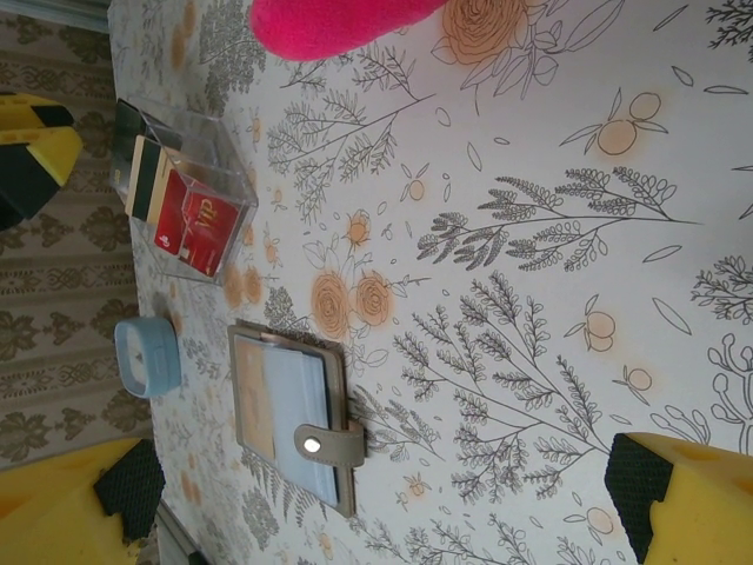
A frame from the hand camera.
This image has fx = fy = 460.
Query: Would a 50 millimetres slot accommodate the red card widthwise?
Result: yes
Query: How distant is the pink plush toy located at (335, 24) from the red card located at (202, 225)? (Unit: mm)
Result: 230 millimetres
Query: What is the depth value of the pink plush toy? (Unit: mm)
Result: 163 millimetres
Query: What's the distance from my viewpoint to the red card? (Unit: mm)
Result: 352 millimetres
